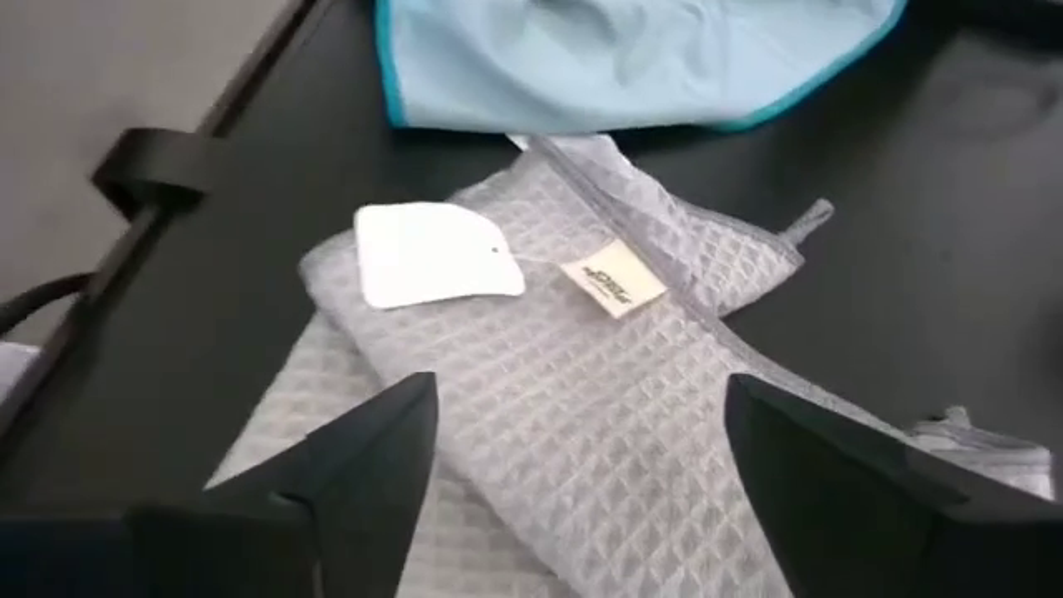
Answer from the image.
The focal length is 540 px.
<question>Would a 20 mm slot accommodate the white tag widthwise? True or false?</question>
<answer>false</answer>
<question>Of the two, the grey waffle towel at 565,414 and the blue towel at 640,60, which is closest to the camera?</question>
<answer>the grey waffle towel</answer>
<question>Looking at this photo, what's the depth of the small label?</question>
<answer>175 mm</answer>
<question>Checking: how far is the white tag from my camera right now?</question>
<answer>165 mm</answer>
